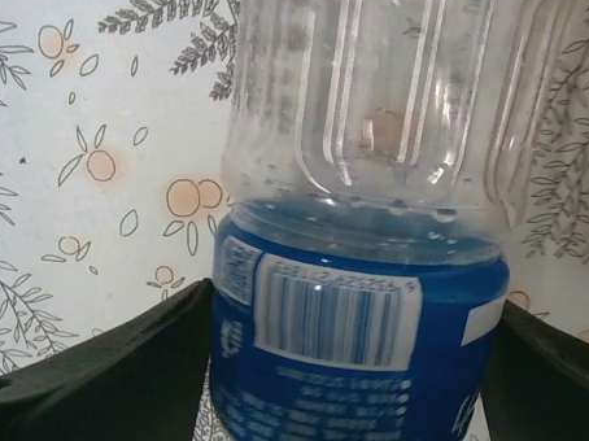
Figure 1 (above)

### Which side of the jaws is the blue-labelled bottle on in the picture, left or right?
Right

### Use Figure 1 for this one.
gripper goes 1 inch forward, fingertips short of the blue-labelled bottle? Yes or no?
Yes

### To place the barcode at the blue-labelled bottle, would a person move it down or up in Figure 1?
Up

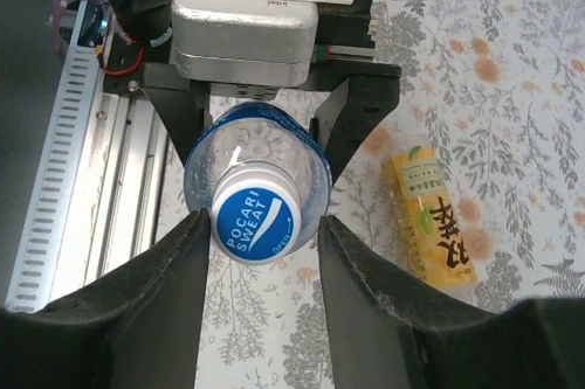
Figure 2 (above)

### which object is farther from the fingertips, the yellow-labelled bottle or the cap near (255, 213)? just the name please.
The yellow-labelled bottle

